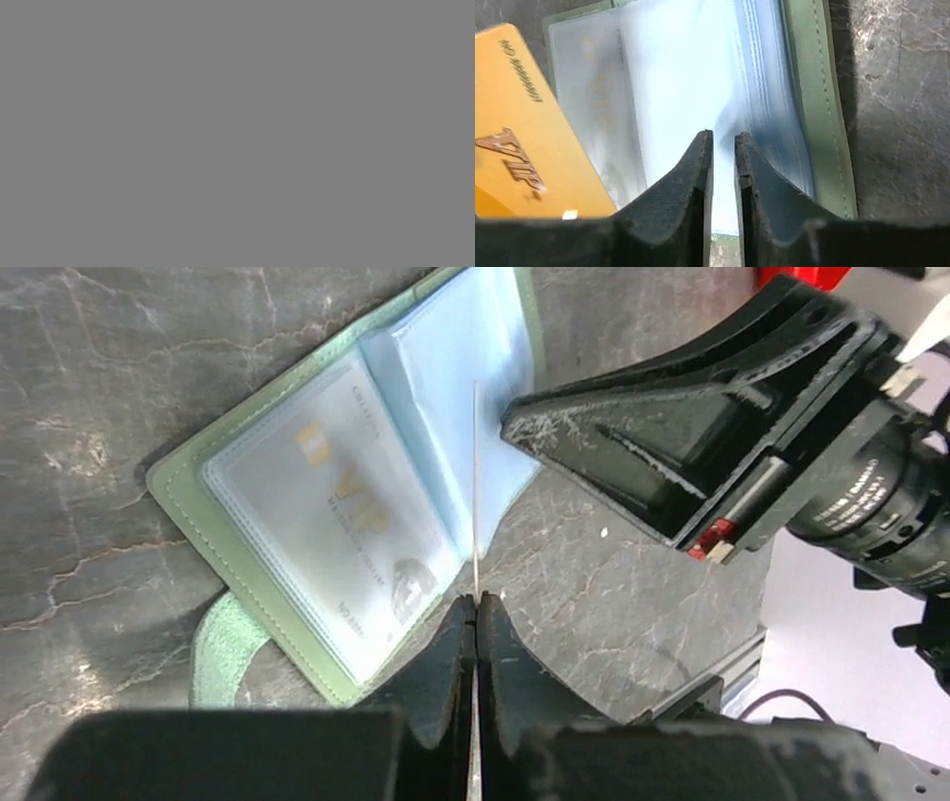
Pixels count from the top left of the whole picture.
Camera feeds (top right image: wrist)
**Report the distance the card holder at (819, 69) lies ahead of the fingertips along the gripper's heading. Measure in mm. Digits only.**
7

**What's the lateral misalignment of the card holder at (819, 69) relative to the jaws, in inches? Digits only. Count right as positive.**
1.2

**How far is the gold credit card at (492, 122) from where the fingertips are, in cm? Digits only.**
8.5

